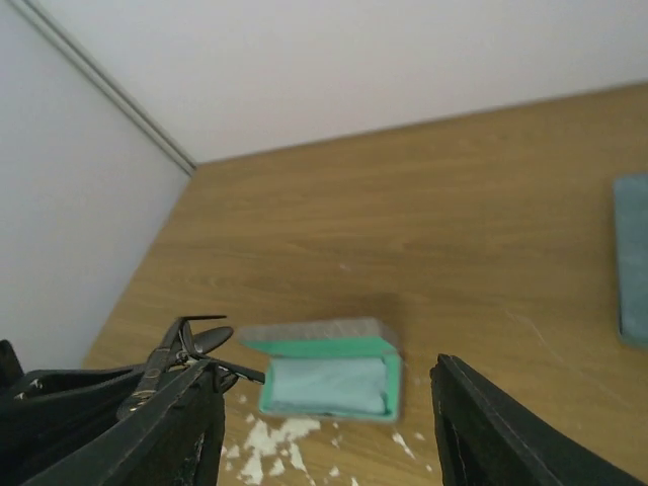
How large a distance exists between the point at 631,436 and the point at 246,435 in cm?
35.6

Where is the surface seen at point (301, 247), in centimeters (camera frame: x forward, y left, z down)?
(57.2, 3.5, 0.4)

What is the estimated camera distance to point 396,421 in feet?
1.223

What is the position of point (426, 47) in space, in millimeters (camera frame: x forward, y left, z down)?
(506, -130, -254)

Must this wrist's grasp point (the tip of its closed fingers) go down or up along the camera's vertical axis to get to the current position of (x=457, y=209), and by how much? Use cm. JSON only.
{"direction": "up", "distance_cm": 7.6}

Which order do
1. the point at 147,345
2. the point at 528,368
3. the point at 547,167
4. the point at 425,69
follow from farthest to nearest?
the point at 147,345 > the point at 425,69 > the point at 547,167 > the point at 528,368

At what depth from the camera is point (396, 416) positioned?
0.362m

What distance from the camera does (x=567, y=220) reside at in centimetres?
40.4

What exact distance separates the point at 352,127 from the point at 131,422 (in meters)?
0.644

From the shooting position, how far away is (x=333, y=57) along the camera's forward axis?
1.844 feet

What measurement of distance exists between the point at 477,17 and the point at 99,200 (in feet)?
2.287

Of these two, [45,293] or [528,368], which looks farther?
[45,293]

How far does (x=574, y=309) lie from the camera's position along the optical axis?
0.354 m

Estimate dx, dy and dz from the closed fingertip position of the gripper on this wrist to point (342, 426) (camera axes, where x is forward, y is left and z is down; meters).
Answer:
(0.299, -0.017, 0.149)

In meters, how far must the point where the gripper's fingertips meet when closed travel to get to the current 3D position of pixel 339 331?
0.271

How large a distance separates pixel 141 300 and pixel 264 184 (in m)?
0.297

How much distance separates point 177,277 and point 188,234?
0.321 feet

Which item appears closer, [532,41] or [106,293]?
[532,41]

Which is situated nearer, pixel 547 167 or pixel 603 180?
pixel 603 180

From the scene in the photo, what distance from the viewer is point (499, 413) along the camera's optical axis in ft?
0.213

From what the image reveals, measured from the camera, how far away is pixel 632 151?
413 mm

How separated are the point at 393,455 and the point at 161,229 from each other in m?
0.643

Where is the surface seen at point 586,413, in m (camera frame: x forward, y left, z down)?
(0.308, -0.205, 0.133)

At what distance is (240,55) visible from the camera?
24.01 inches

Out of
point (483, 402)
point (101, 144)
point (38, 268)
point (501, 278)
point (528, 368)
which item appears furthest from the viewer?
point (101, 144)

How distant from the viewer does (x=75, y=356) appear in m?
0.710

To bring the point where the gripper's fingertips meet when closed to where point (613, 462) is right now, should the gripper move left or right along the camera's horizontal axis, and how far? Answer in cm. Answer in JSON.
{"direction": "right", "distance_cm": 20.8}
